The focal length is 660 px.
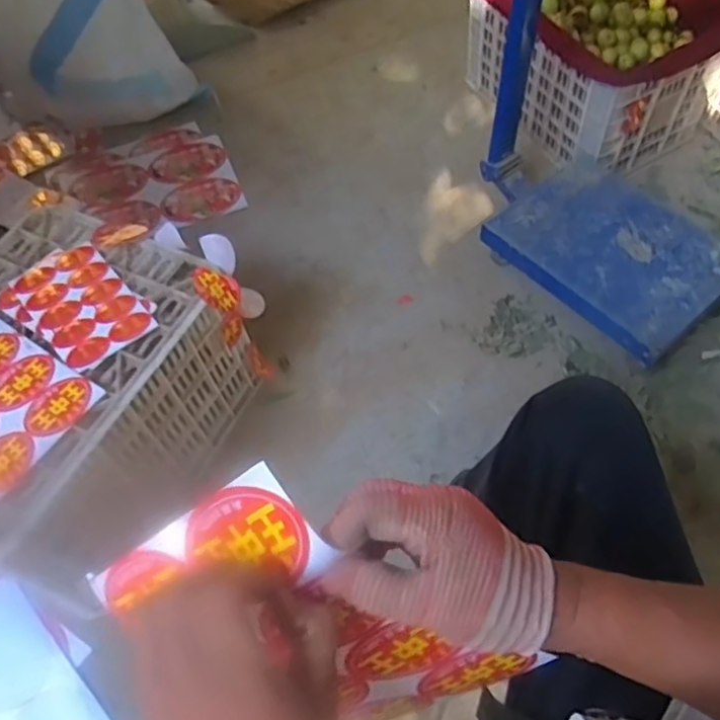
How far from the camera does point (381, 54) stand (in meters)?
1.61

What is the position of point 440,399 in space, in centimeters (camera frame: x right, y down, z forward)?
(14.0, 6.8, 111.7)

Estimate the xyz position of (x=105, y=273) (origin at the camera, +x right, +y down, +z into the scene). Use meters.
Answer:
(-0.359, -0.122, 0.980)

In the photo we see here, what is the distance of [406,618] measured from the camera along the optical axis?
12.82 inches

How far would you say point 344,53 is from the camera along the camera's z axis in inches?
64.56

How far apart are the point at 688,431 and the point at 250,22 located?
1.52 meters

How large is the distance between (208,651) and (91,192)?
4.417 feet

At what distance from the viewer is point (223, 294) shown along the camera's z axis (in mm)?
948

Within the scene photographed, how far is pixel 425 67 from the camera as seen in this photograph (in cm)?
159.1

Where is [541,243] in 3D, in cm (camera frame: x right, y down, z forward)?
(33.4, -21.3, 117.8)

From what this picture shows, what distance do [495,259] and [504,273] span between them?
34 mm

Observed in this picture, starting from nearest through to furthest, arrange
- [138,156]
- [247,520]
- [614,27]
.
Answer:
[247,520]
[614,27]
[138,156]

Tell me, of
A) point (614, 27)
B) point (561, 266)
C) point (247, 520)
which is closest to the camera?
point (247, 520)

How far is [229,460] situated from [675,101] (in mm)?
1131

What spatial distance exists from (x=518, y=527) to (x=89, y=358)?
609mm

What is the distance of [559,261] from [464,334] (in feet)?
0.70

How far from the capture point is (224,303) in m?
0.95

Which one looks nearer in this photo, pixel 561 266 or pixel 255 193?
pixel 561 266

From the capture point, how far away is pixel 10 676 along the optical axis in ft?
3.09

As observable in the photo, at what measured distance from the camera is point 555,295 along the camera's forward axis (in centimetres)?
116.7

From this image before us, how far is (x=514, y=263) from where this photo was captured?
1.20m

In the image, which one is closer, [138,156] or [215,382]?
[215,382]

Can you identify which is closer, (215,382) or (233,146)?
(215,382)
